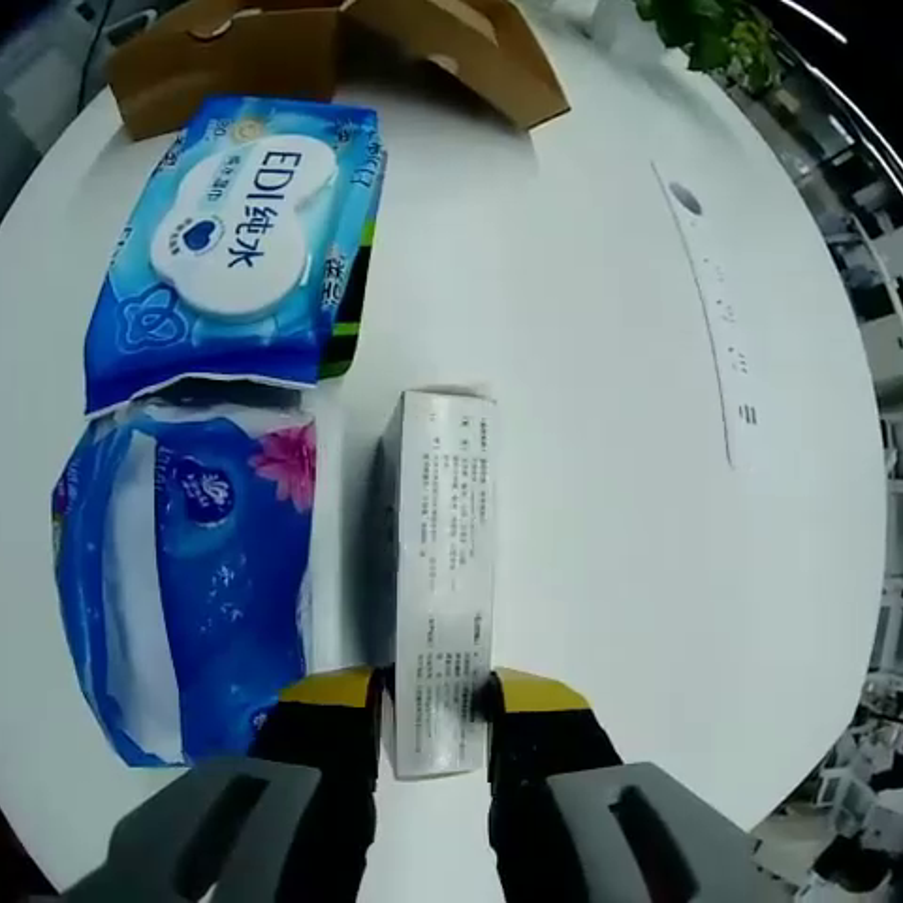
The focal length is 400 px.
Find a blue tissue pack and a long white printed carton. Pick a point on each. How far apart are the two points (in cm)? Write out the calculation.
Blue tissue pack: pixel (189, 565), depth: about 9.2 cm
Long white printed carton: pixel (439, 565), depth: about 10.1 cm
Gap in the image plane: about 6.8 cm
Depth gap = 10.1 - 9.2 = 0.9 cm
Straight-line distance = sqrt(gap in the image plane^2 + depth gap^2) = sqrt(6.8^2 + 0.9^2) = 6.9 cm
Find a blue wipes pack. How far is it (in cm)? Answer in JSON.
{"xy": [245, 236], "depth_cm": 12.4}
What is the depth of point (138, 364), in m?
0.111
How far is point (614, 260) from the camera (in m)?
0.205
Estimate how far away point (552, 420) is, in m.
0.184
